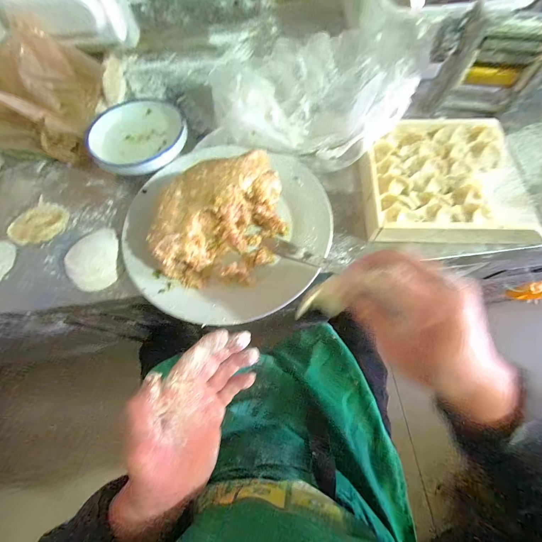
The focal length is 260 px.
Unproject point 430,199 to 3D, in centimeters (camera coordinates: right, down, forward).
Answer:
(22.5, -10.1, 36.0)

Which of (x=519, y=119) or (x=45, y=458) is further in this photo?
(x=45, y=458)

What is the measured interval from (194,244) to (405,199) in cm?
30.5

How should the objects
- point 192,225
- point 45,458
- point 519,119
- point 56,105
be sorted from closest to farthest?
1. point 192,225
2. point 56,105
3. point 519,119
4. point 45,458

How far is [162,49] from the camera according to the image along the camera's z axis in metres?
0.573

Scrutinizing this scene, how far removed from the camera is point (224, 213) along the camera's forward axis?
1.072 ft

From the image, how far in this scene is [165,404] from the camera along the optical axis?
23.2cm

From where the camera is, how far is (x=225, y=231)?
34.1 centimetres

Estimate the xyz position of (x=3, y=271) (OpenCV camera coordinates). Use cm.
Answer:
(-38.6, 0.1, 36.8)

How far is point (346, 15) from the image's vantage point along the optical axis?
56.1 cm

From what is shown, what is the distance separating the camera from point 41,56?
0.385 metres

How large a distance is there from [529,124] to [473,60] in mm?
174

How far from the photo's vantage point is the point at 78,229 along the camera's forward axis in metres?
0.399

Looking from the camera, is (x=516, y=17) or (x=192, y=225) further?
(x=516, y=17)

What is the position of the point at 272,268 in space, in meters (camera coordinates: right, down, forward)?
(0.002, -0.004, 0.354)

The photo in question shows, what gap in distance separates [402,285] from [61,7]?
0.625 m

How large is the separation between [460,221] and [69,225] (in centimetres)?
57.6

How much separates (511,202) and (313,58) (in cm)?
38.8

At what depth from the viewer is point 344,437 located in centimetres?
41.0

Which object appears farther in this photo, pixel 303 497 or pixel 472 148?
pixel 472 148

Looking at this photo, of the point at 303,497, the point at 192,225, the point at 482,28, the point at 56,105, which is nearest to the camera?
the point at 303,497

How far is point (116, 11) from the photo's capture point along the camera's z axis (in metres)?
0.407

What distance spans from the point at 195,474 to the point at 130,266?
0.253 metres
